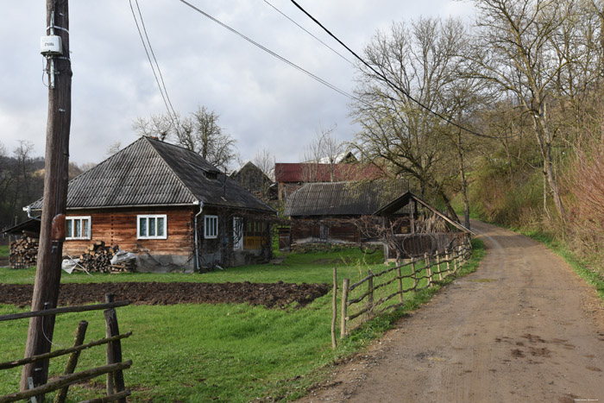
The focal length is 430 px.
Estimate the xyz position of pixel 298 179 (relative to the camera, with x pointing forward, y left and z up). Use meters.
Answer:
(59.97, 0.54, 3.00)

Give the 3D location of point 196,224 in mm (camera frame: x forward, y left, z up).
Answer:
(20141, 4944, -1090)

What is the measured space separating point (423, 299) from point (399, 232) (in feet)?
62.9

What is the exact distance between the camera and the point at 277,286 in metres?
14.5

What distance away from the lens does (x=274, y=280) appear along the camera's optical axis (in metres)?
17.1

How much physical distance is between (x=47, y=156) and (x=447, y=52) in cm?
2981

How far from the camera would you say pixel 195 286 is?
15.0 m

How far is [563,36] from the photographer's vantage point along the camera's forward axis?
72.9ft

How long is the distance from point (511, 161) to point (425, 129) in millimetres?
17347

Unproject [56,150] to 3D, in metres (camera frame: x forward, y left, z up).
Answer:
(5.73, 3.27, 0.68)

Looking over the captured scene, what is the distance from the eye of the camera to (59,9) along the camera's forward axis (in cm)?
584

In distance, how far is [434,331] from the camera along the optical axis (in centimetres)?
840

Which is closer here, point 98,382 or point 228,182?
point 98,382

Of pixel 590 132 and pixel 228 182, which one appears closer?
pixel 590 132

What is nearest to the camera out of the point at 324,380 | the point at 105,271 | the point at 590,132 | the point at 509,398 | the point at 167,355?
the point at 509,398

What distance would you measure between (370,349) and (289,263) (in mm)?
19043

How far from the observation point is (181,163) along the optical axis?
24656 millimetres

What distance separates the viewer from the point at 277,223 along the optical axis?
2600cm

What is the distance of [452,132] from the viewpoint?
99.8 feet

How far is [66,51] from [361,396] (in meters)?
5.99

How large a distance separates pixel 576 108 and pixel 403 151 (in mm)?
9988

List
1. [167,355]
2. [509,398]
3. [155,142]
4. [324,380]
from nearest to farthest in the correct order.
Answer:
[509,398] < [324,380] < [167,355] < [155,142]

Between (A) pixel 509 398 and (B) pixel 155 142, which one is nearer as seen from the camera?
(A) pixel 509 398
